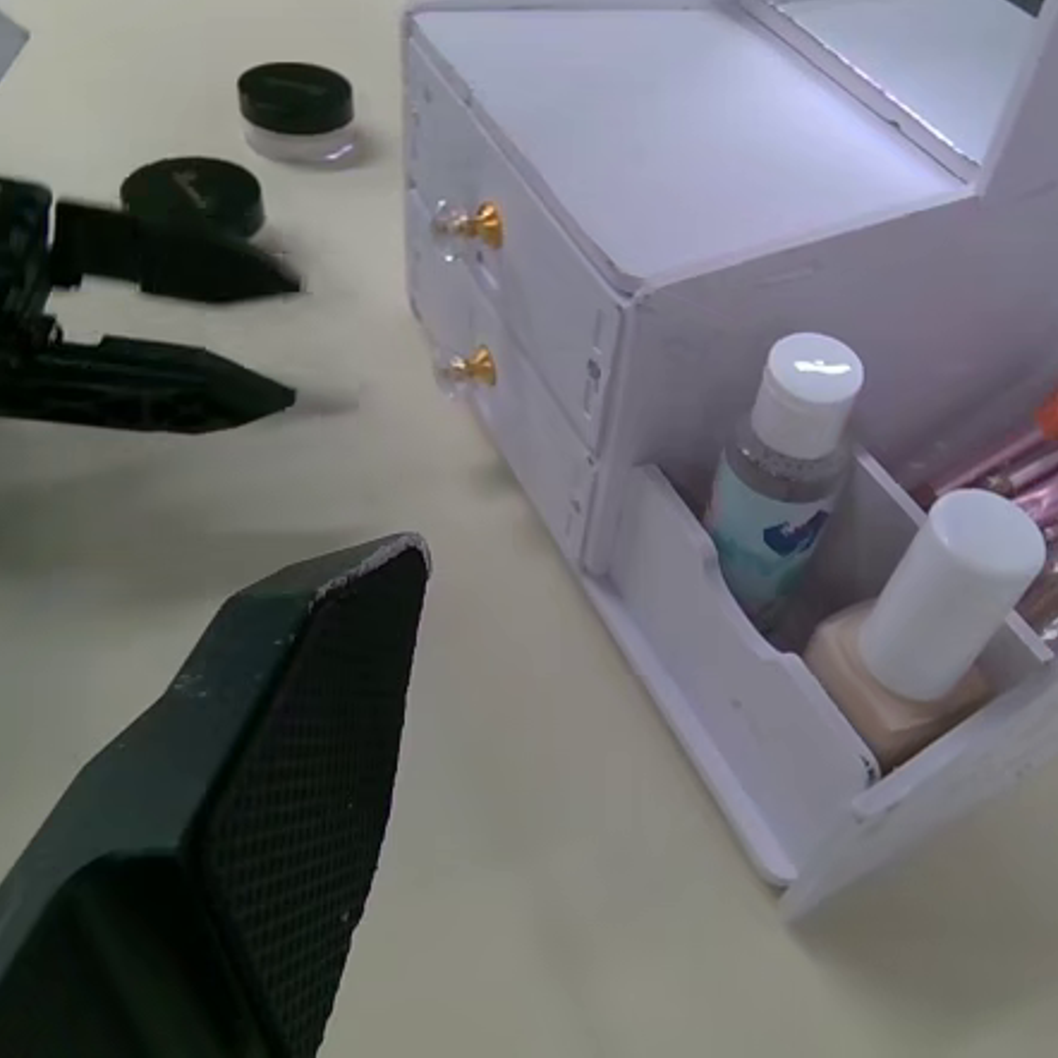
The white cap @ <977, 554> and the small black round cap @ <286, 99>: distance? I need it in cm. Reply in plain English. The straight-line distance between the white cap @ <977, 554> and the small black round cap @ <286, 99> is 40.1 cm.
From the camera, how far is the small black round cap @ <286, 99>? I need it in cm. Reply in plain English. In camera coordinates, the small black round cap @ <286, 99> has a depth of 43.8 cm.
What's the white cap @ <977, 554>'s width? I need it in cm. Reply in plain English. The estimated width of the white cap @ <977, 554> is 2.3 cm.
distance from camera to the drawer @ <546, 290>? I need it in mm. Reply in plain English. Looking through the camera, the drawer @ <546, 290> is about 256 mm away.
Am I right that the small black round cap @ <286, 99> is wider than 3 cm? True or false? true
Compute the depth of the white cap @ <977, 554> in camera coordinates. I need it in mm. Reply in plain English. The estimated depth of the white cap @ <977, 554> from the camera is 183 mm.
